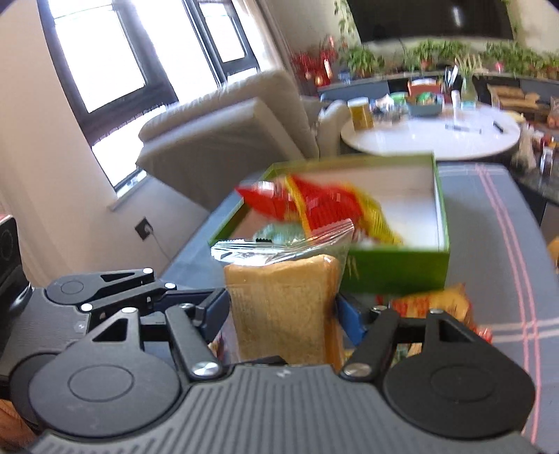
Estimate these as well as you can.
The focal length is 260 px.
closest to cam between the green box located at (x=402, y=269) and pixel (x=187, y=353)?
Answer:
I'd say pixel (x=187, y=353).
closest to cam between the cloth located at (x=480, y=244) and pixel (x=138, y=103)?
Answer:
I'd say the cloth located at (x=480, y=244).
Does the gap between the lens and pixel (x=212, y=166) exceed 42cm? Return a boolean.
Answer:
True
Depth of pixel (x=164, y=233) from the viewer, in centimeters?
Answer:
Approximately 127cm.
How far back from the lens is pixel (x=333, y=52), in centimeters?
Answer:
The camera is 196cm from pixel (x=333, y=52).
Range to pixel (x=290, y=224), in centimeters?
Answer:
The depth is 34cm.
